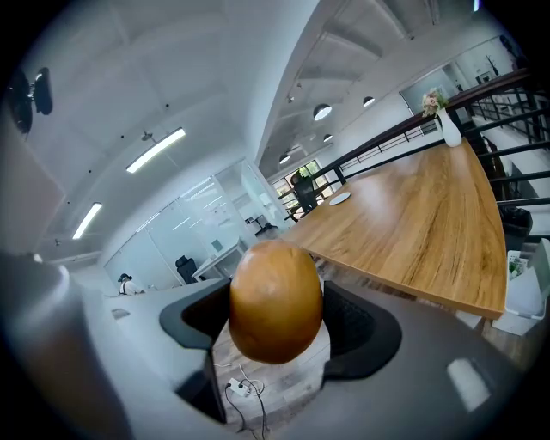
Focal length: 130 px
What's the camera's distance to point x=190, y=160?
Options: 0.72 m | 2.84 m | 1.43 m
2.84 m
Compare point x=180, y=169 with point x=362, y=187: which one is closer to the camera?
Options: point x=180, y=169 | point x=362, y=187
point x=362, y=187
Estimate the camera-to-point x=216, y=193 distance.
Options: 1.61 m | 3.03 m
3.03 m
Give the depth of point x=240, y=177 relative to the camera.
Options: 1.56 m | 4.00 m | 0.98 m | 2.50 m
4.00 m
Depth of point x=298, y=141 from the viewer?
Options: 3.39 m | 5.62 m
5.62 m
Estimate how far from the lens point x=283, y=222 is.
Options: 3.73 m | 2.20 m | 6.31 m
3.73 m
